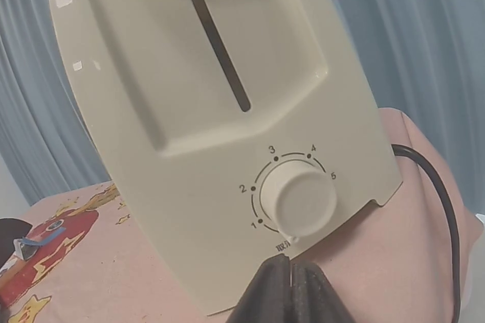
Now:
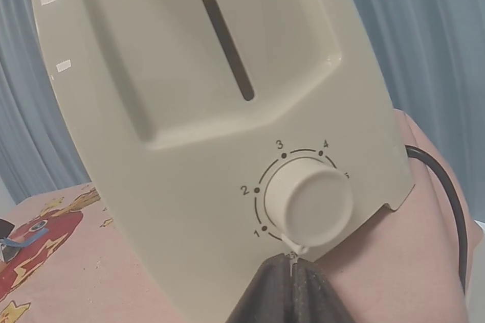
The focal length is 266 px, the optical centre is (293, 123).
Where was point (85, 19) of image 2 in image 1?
[102, 48]
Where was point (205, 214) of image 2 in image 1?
[210, 209]
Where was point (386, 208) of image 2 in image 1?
[373, 203]
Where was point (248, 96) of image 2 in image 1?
[245, 107]
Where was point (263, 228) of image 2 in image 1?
[259, 220]
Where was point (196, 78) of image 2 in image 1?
[199, 95]
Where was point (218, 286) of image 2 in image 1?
[222, 271]
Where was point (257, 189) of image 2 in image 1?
[253, 188]
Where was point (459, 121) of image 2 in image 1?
[465, 116]
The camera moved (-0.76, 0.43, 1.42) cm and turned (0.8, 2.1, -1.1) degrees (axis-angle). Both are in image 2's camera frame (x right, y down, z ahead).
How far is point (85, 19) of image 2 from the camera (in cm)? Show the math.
Match in image 1: (102, 48)
Lens distortion: too large to triangulate
Depth by eye ≈ 6.4 cm
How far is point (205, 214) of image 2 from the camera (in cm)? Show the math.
Match in image 1: (210, 209)
Lens distortion: too large to triangulate
Depth by eye ≈ 8.3 cm
